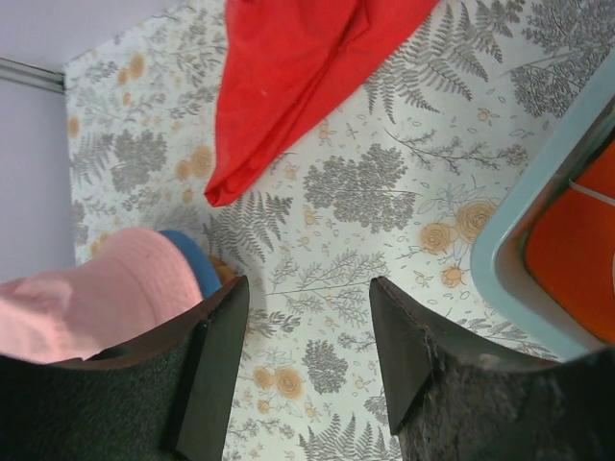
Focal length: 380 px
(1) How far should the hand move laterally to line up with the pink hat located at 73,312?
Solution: Left by 201 mm
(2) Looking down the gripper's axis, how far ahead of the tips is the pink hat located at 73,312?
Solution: 70 mm
